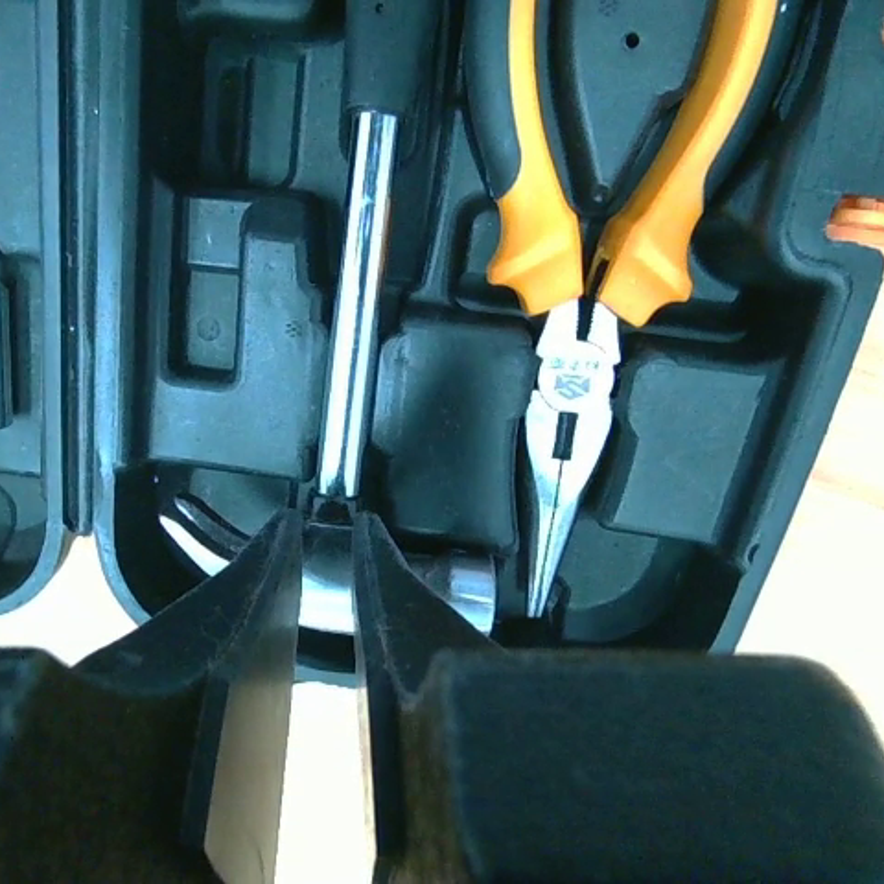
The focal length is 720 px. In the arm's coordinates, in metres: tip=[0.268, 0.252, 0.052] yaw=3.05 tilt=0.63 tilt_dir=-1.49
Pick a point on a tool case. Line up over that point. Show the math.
Tool case: pixel (164, 137)
Where the gripper would land: (326, 531)
Error right in the image ≈ -0.034 m
Error up in the image ≈ 0.079 m
Image right, in the arm's axes = (cos(yaw), sin(yaw)) = (cos(3.05), sin(3.05)) = (-0.996, 0.091)
Image up, in the arm's axes = (-sin(yaw), cos(yaw)) = (-0.091, -0.996)
Move = error right × image right + error up × image up = -0.034 × (-0.996, 0.091) + 0.079 × (-0.091, -0.996) = (0.027, -0.082) m
New position = tip + move = (0.268, 0.252) + (0.027, -0.082) = (0.295, 0.170) m
Length of the move = √(0.027² + (-0.082)²) = 0.086 m
Lined up before the move (within 0.02 m)? 0.086 ≥ 0.02, so no
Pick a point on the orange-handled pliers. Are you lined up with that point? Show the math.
Orange-handled pliers: pixel (639, 275)
Where the gripper would land: (326, 531)
Error right in the image ≈ 0.062 m
Error up in the image ≈ 0.052 m
Image right, in the arm's axes = (cos(yaw), sin(yaw)) = (cos(3.05), sin(3.05)) = (-0.996, 0.091)
Image up, in the arm's axes = (-sin(yaw), cos(yaw)) = (-0.091, -0.996)
Move = error right × image right + error up × image up = 0.062 × (-0.996, 0.091) + 0.052 × (-0.091, -0.996) = (-0.066, -0.046) m
New position = tip + move = (0.268, 0.252) + (-0.066, -0.046) = (0.202, 0.206) m
Length of the move = √((-0.066)² + (-0.046)²) = 0.080 m
Lined up (within 0.02 m)? 0.080 ≥ 0.02, so no
